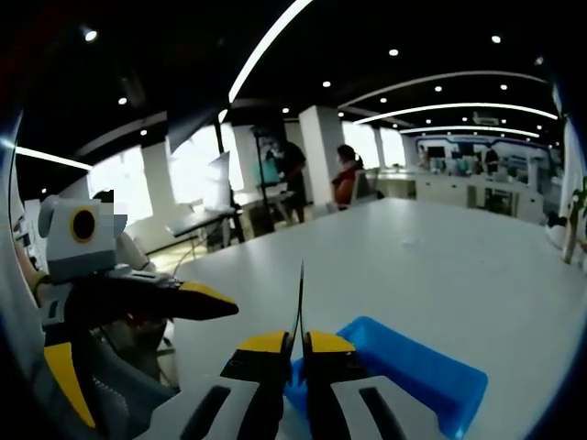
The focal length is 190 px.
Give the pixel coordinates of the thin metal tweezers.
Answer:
(300, 294)

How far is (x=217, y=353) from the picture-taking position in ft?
0.749

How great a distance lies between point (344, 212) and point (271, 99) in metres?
3.389

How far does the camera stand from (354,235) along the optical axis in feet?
1.952

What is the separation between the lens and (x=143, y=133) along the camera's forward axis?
2624 mm

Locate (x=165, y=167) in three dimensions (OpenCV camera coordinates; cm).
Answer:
(-268.5, -141.5, 318.4)

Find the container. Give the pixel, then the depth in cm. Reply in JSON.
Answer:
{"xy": [416, 376], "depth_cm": 13.3}

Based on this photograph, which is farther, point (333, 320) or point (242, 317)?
point (242, 317)

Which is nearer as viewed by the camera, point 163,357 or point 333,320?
point 333,320

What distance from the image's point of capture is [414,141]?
4950 mm

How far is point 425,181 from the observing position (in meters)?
2.007

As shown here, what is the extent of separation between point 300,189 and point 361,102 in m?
3.091

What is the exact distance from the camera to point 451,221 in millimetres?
553

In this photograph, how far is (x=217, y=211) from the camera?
802 millimetres

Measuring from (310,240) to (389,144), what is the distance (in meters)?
6.033

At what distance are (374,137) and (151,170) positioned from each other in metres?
5.822

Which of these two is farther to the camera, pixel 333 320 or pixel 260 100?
pixel 260 100

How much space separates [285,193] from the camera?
2180 mm

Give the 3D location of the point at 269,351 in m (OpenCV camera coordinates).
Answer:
(-0.012, 0.052, 0.075)
